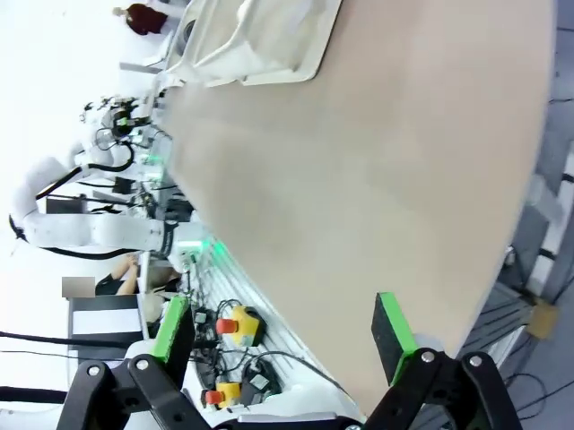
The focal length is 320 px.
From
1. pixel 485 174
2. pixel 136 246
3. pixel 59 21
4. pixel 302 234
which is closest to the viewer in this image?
pixel 485 174

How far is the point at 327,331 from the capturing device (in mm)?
350

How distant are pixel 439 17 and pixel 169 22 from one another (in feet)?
16.57

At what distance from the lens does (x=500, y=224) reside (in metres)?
0.21

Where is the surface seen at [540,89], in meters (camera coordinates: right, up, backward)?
(0.193, 0.101, -0.180)

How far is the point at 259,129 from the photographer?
553mm

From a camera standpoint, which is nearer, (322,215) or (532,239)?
(322,215)

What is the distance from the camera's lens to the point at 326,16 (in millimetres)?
399

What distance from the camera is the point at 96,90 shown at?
3964 millimetres

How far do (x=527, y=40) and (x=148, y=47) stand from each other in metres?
5.33

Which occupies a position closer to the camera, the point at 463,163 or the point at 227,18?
the point at 463,163

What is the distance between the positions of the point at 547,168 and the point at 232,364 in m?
1.13

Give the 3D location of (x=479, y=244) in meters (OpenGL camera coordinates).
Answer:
(0.147, -0.017, -0.220)

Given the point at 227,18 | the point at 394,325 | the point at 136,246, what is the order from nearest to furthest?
the point at 394,325
the point at 227,18
the point at 136,246

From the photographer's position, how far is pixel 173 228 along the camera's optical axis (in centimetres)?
107.9

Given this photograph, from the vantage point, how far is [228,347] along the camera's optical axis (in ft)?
2.83

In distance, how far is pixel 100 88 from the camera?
399.5 cm

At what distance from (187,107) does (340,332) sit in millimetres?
960

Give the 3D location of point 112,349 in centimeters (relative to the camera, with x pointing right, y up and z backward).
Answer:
(-71.6, -52.5, -112.7)

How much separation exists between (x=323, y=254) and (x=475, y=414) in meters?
0.31

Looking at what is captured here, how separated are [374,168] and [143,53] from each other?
5197 millimetres

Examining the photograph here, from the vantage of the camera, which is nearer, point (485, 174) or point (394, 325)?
point (394, 325)

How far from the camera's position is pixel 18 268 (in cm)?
330.9
